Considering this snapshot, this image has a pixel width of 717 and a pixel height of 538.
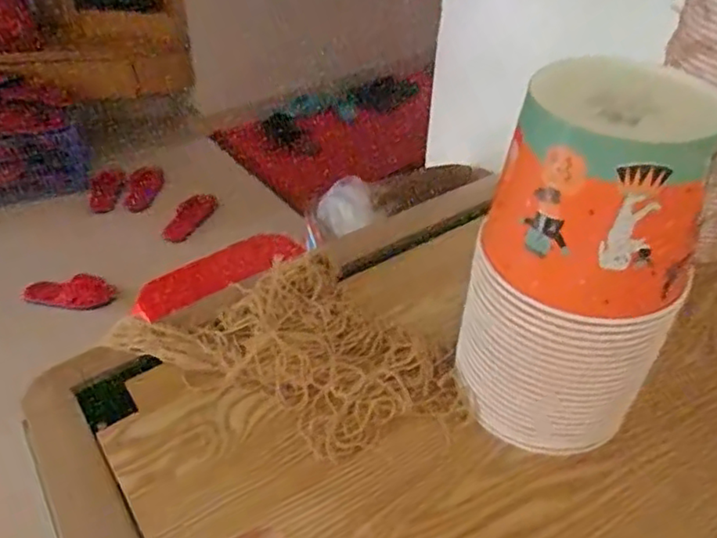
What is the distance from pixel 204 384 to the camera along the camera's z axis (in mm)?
597

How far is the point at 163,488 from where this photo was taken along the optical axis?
529 millimetres

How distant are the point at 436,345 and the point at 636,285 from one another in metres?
0.239

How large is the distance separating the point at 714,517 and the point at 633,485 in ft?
0.214

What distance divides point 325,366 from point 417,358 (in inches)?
3.61

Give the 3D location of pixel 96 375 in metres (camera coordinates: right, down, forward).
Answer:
(-0.261, 0.106, 0.613)

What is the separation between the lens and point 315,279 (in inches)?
26.61

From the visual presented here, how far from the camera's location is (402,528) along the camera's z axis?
500 mm

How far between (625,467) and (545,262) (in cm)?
23.1

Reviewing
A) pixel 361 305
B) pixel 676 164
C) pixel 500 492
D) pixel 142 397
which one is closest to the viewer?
pixel 676 164

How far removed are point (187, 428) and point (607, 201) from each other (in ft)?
1.343

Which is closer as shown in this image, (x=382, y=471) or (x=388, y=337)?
(x=382, y=471)

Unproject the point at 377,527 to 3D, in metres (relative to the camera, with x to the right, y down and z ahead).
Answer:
(0.016, 0.209, 0.500)

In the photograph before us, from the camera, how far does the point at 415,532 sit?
0.497 m

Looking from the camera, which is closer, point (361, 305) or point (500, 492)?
point (500, 492)

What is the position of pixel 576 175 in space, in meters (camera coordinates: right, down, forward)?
(0.140, -0.060, 0.399)

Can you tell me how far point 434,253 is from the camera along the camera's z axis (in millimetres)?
762

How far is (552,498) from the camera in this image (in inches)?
20.46

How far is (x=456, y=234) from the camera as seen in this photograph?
0.773 meters

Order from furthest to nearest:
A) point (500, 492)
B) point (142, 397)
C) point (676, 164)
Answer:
point (142, 397)
point (500, 492)
point (676, 164)

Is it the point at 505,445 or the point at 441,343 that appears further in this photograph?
the point at 441,343

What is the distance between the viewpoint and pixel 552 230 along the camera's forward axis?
42.4 cm

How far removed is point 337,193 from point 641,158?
870mm
